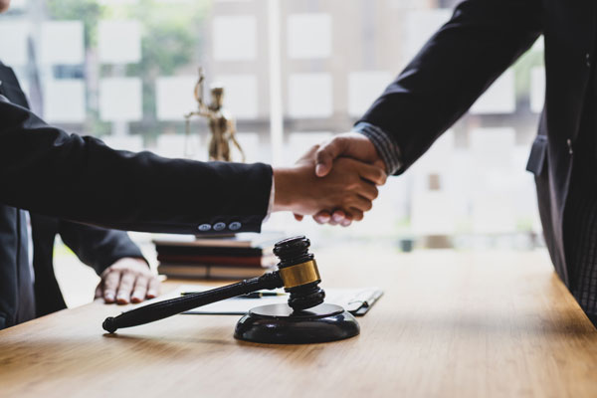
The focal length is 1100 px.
1. What size is the round sound block located at (296, 324) along its longest edge?
[1] 0.12 m
[2] 0.06 m
1
2. When you look at this picture and think about how far things are from the camera, which would you say is nearer, the shirt sleeve located at (382, 145) or the gavel located at (286, 278)?
[1] the shirt sleeve
[2] the gavel
2
